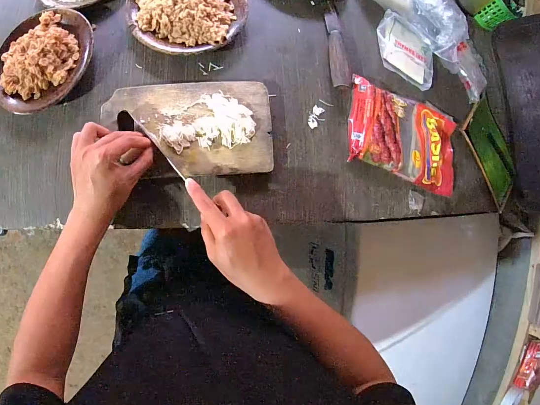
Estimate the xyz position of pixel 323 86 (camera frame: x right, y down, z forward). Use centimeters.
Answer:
(9.3, -18.4, 46.1)

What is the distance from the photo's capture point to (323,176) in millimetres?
461

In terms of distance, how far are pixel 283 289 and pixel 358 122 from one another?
11.10 inches

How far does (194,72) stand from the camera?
40.8cm

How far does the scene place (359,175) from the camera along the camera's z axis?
1.558 ft

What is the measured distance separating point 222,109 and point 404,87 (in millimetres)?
356

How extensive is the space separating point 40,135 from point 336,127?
1.506ft

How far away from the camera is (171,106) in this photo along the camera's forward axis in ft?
1.254

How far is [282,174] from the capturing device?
1.464ft

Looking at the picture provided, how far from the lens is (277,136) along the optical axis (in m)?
0.445

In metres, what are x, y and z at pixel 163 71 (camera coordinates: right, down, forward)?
(-0.147, -0.195, 0.395)

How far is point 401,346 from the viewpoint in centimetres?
64.0

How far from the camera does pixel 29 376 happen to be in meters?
0.223

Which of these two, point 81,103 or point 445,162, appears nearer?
point 81,103

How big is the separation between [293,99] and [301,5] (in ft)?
0.622

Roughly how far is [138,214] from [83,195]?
0.098m

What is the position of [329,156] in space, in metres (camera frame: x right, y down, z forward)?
(0.094, -0.069, 0.463)

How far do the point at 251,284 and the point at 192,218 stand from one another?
0.133 m

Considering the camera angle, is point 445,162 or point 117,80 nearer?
point 117,80

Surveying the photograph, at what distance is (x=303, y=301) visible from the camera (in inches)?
13.58
